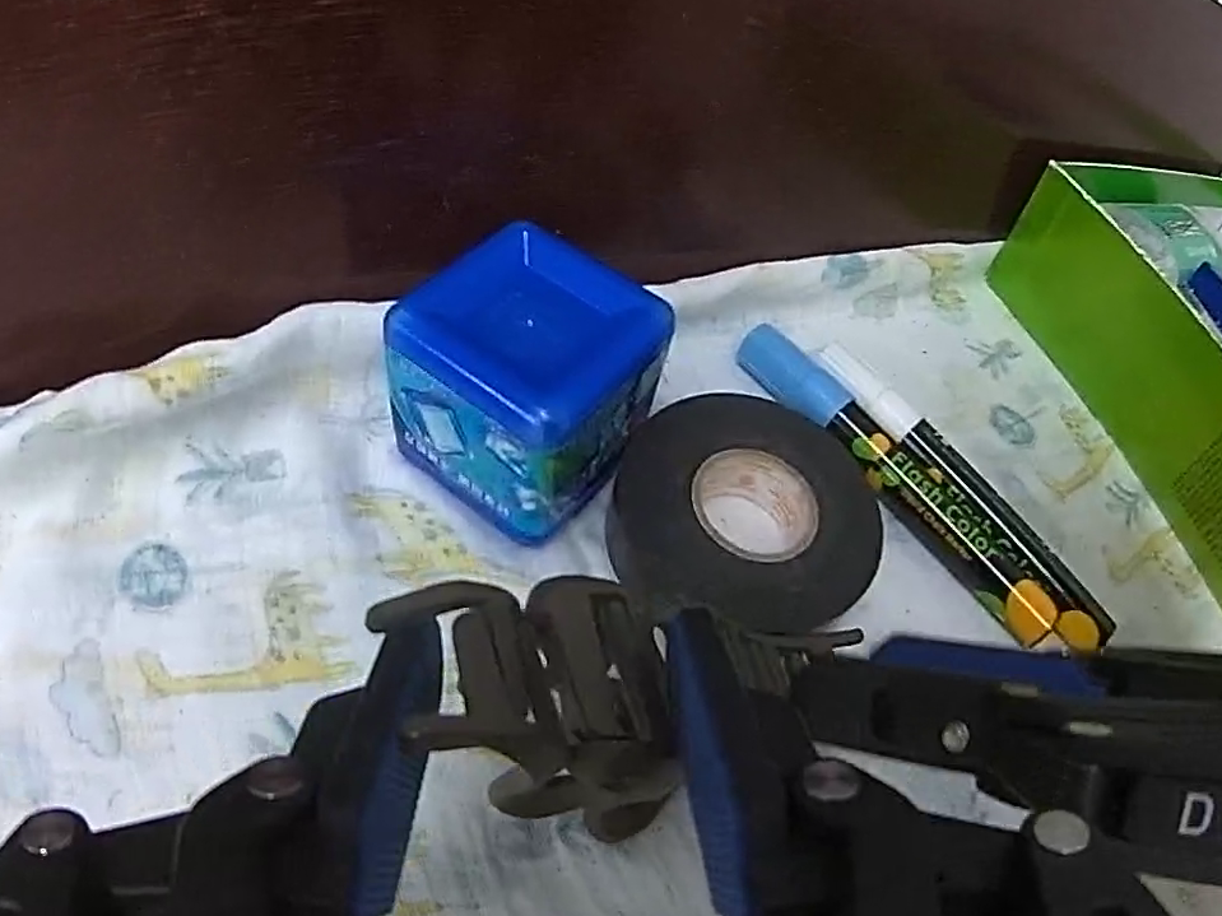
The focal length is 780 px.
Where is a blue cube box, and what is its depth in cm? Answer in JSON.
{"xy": [530, 379], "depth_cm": 16.9}
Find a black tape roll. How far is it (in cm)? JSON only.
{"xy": [747, 506], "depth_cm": 20.1}
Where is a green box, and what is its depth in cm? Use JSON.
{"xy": [1161, 366], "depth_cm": 23.5}
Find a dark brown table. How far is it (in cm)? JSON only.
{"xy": [371, 47], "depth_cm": 16.0}
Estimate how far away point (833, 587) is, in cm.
18.8
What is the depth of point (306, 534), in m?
0.197
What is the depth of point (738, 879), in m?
0.068
